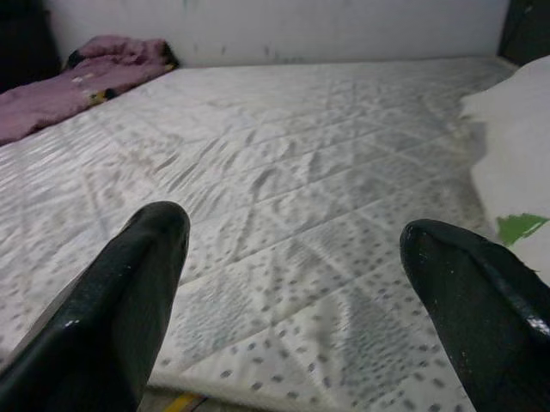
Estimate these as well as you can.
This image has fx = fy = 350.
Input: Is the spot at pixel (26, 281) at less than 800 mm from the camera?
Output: Yes.
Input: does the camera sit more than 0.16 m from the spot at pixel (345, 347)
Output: Yes.
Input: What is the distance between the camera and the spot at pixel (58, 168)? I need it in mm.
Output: 667 mm.
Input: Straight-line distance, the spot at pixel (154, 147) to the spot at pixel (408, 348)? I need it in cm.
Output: 61.4 cm.
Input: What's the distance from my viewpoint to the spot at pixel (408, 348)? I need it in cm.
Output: 28.9 cm.
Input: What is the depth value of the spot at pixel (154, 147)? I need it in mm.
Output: 719 mm.
